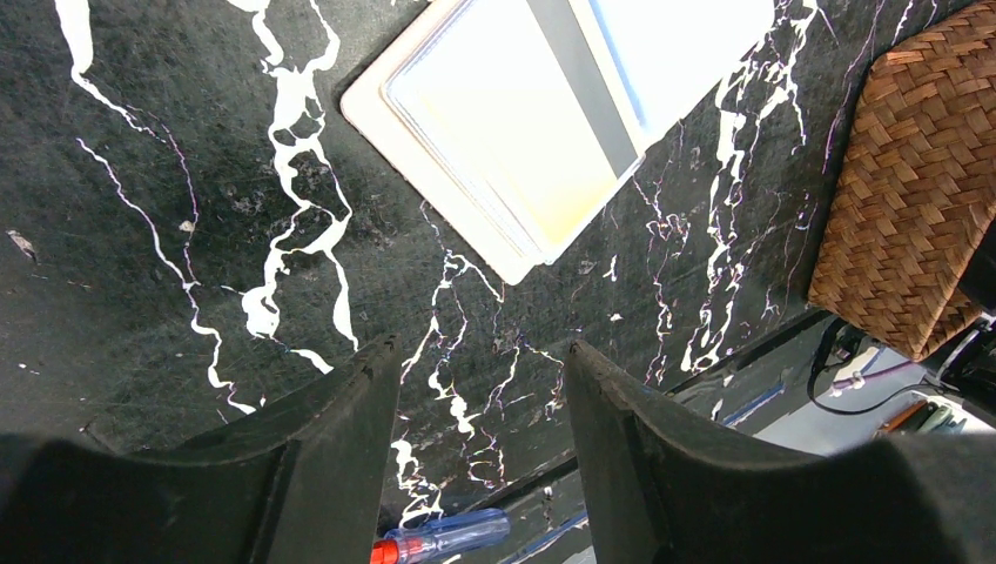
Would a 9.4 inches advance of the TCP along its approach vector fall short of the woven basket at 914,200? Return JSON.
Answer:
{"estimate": false}
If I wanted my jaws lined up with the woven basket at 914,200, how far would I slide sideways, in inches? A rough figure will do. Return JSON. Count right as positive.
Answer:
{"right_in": 9}
